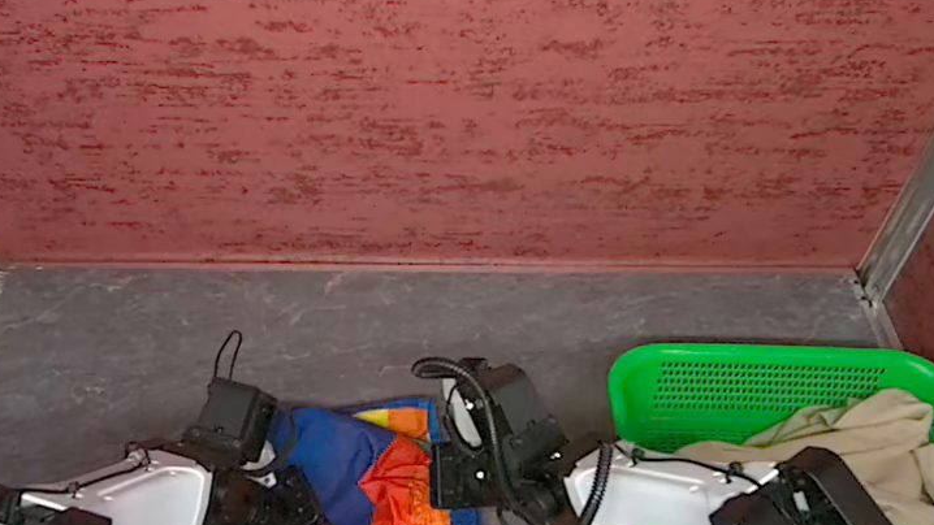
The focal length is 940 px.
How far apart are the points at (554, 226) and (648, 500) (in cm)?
61.0
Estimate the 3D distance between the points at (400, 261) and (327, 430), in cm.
34.8
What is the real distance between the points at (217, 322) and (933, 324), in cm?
89.2
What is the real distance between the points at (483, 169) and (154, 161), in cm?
39.8
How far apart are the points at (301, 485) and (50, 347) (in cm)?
44.7
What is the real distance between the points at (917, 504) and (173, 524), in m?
0.727
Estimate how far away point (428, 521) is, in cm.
96.7
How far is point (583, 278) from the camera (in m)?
1.248
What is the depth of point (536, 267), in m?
1.275
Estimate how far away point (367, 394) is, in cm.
111.1
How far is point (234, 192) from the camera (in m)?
1.178
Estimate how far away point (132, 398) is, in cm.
111.8
